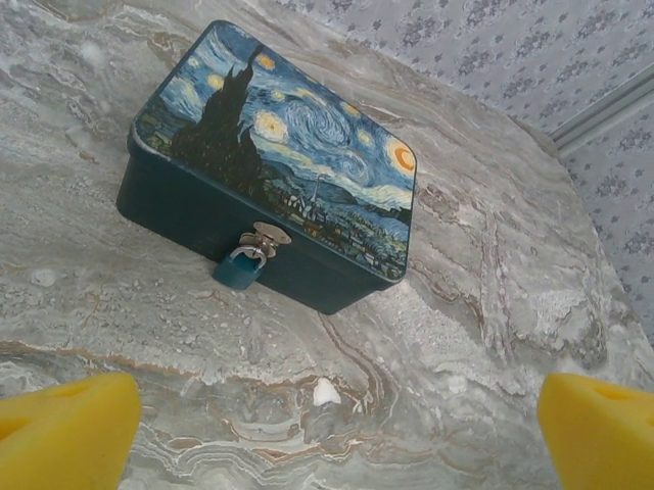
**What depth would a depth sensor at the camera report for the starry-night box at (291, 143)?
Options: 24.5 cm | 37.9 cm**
24.5 cm

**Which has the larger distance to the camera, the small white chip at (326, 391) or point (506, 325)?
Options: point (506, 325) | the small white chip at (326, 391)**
point (506, 325)

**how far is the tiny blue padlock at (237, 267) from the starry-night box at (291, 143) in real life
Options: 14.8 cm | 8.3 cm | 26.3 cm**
8.3 cm

